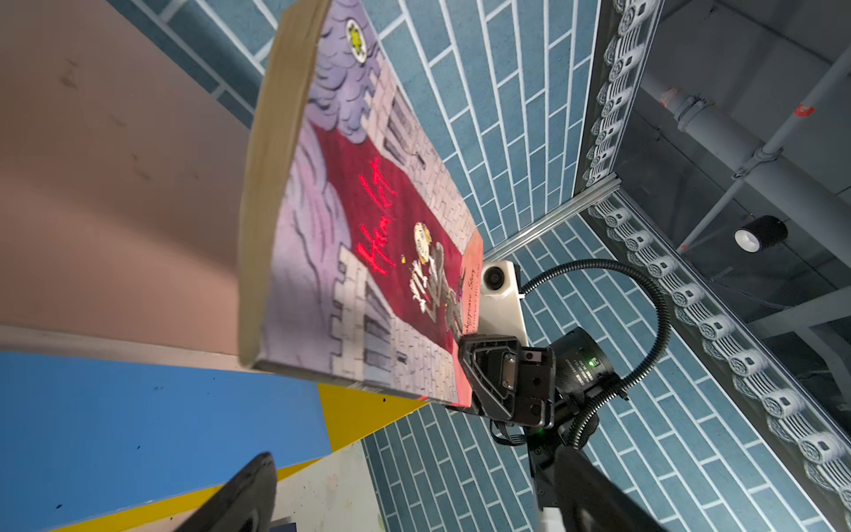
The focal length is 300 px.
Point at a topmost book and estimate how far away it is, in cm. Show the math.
Location: (361, 239)
Edge pixels: (350, 385), (376, 35)
Apparent size = sqrt((376 - 350)^2 + (385 - 35)^2) = 351 px
Real size ≈ 12.7 cm
Depth = focal length * real size / apparent size = 300 * 12.7 / 351 = 10.9 cm
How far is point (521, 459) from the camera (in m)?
0.742
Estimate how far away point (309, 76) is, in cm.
8.5
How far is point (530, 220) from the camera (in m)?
0.819
